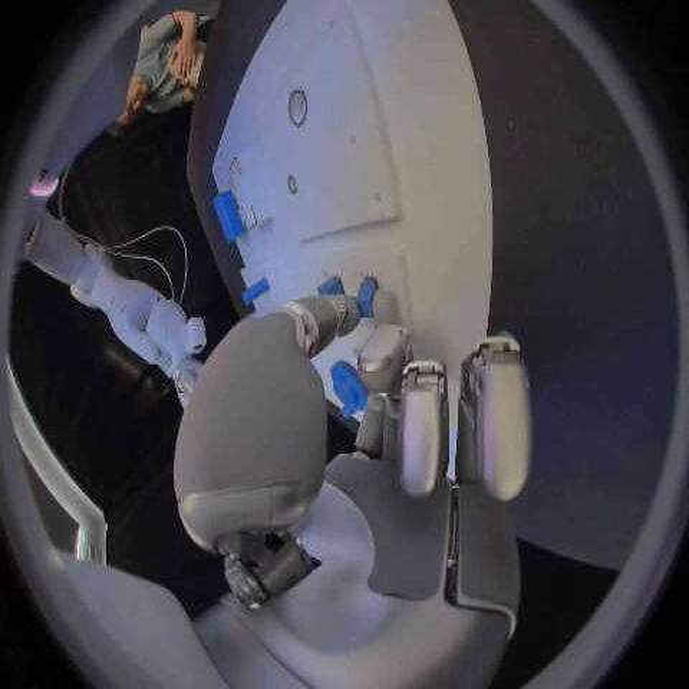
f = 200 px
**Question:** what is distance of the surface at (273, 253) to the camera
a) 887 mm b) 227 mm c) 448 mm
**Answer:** b)

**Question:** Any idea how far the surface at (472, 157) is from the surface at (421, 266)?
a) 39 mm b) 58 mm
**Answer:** b)

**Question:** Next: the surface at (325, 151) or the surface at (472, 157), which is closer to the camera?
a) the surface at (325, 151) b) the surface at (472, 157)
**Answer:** b)

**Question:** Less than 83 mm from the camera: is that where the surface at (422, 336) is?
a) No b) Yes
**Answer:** a)

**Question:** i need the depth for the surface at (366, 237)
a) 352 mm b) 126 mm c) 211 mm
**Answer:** b)

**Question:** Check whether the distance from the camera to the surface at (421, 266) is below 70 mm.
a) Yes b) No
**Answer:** b)

